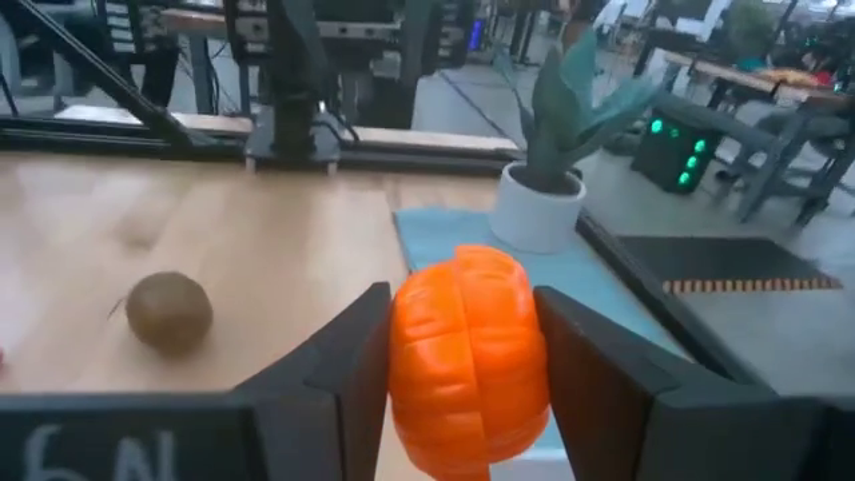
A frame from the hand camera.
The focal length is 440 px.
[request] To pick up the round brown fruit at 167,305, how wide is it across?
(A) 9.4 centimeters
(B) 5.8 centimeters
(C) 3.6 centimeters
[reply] (B)
